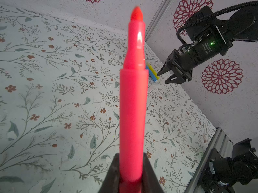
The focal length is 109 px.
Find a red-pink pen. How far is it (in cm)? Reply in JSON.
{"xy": [133, 101], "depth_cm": 5.6}
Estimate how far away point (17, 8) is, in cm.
36.8
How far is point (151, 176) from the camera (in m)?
0.063
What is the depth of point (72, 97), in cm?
28.6
